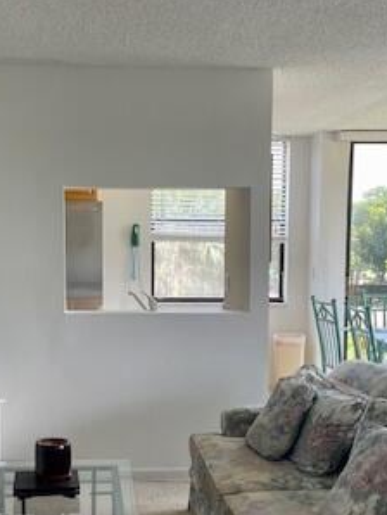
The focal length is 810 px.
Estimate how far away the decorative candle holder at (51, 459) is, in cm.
335.0
